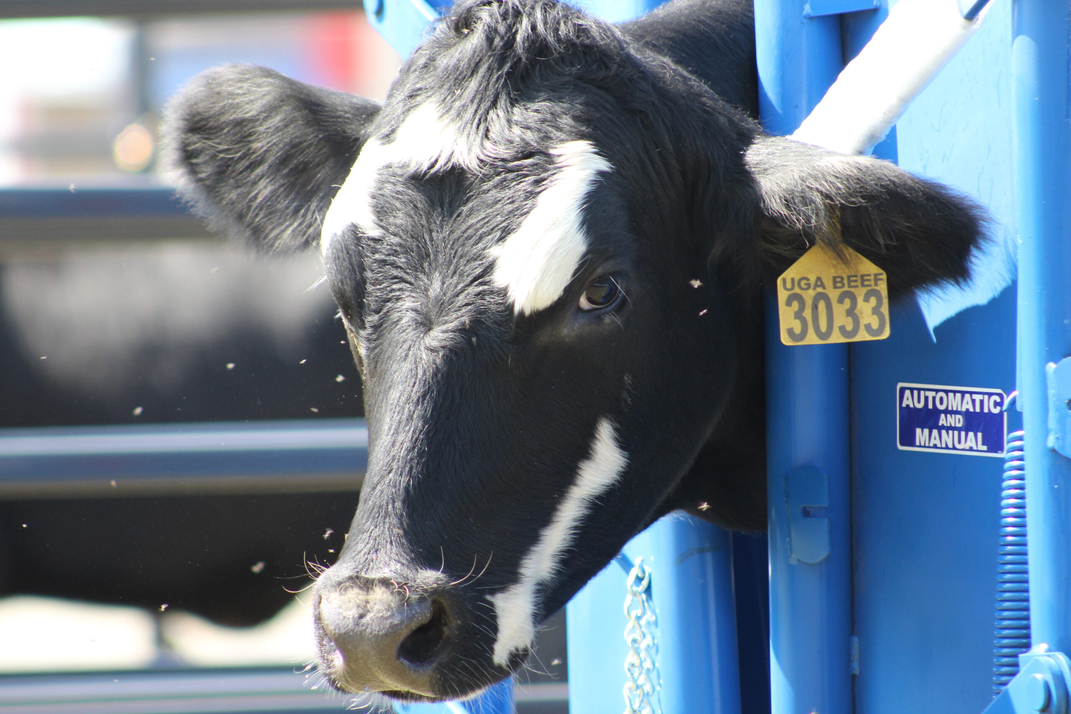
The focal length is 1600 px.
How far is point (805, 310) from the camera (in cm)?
116.3
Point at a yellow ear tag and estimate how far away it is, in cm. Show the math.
Pixel: (832, 299)
Edge pixels: (777, 301), (888, 297)
Size in the image = sqrt((888 - 777)**2 + (301 - 297)**2) = 111 px
Real size ~ 8.0 cm
Depth = focal length * real size / size in the image = 1600 * 8.0 / 111 = 115.3 cm
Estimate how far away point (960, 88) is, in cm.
113.8
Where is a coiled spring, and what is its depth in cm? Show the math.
Pixel: (1012, 571)
Edge pixels: (999, 693), (1016, 431)
Size in the image = sqrt((1016 - 999)**2 + (693 - 431)**2) = 263 px
Real size ~ 17.6 cm
Depth = focal length * real size / size in the image = 1600 * 17.6 / 263 = 107.1 cm
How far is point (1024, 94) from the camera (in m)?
0.965
